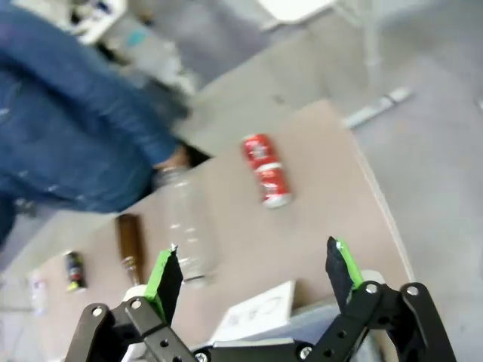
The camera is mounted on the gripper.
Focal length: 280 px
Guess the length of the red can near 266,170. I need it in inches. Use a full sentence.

The estimated length of the red can near 266,170 is 2.9 inches.

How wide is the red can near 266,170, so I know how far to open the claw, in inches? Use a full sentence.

To fit around the red can near 266,170, the fingers should spread 1.6 inches.

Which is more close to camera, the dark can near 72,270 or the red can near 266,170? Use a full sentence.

For the dark can near 72,270 versus the red can near 266,170, closer to the camera is the red can.

